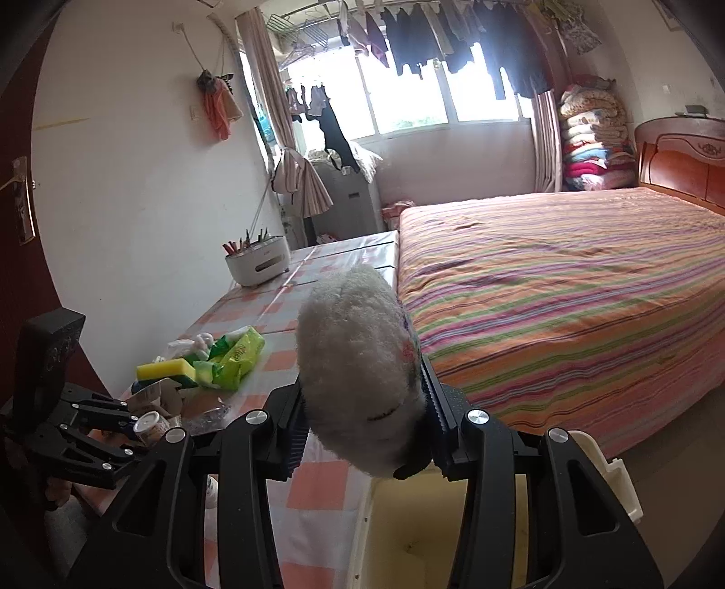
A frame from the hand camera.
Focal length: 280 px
Along the camera's viewing axis, how much farther is point 281,248 than point 563,381? Answer in a sentence.
The front-to-back separation from point 563,381 back to point 281,248 is 22.2 inches.
How far is point 266,128 from me, looking through this camera? Answer in a sentence.
The scene depth at point 266,128 is 60.4 inches.
depth of point 554,280
Answer in a sentence.
In this image, the depth of point 554,280 is roughly 16.5 inches.
Could you check which is nearer to the camera, point 237,265 or point 348,100? Answer in a sentence.
Of point 237,265 and point 348,100, the lower depth value goes to point 237,265.
distance from point 302,471 to point 266,128? Answer in a sentence.
Point 302,471 and point 266,128 are 76.1 inches apart.
